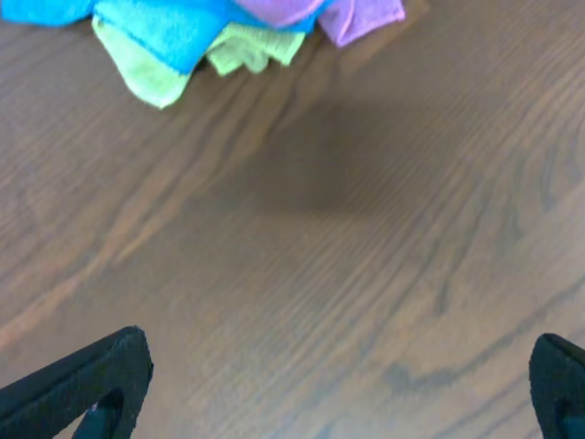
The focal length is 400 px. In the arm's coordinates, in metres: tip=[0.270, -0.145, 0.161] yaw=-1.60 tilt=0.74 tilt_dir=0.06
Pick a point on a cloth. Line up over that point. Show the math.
Cloth: pixel (246, 44)
Spot straight below the gripper: (357, 352)
Offset right in the picture ≈ -0.079 m
Offset up in the picture ≈ 0.217 m
Picture right, in the arm's axes = (cos(yaw), sin(yaw)) = (cos(-1.60), sin(-1.60)) = (-0.029, -1.000)
Picture up, in the arm's axes = (-sin(yaw), cos(yaw)) = (1.000, -0.029)
Move = offset right × picture right + offset up × picture up = -0.079 × (-0.029, -1.000) + 0.217 × (1.000, -0.029) = (0.219, 0.073) m
Goal = tip + move = (0.270, -0.145) + (0.219, 0.073) = (0.489, -0.072) m
Distance to move = √(0.219² + 0.073²) = 0.231 m
Lined up already (within 0.02 m)? 0.231 ≥ 0.02, so no
